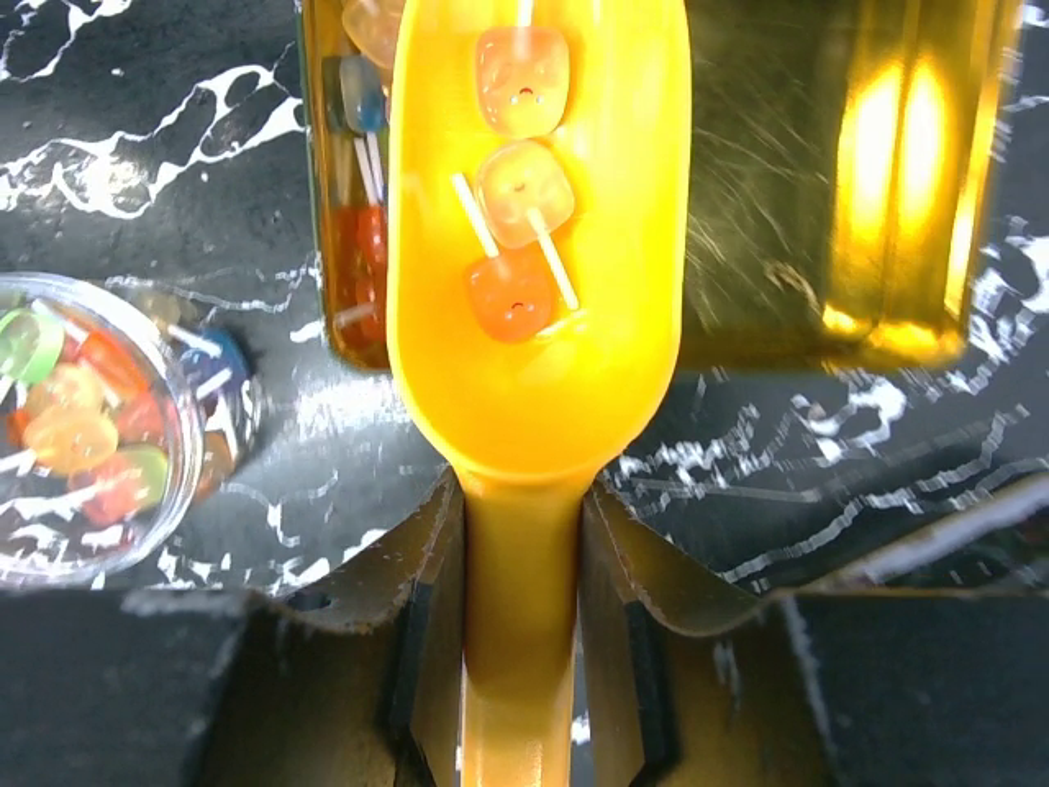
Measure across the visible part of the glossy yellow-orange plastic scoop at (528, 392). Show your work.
True span ≈ 4.9 cm
Opposite edges: (402, 391), (663, 394)
Apparent span = √((663 − 402)² + (394 − 391)²) = 261 px
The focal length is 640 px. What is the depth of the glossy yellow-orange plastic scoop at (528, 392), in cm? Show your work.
Distance = focal length × true span ÷ apparent span = 640 × 4.9 ÷ 261 = 12.0 cm
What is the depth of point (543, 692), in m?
0.126
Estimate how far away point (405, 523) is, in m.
0.109
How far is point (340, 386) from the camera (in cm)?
22.9
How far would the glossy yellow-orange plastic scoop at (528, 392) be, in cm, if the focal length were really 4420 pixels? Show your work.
Distance = focal length × true span ÷ apparent span = 4420 × 4.9 ÷ 261 = 83.0 cm
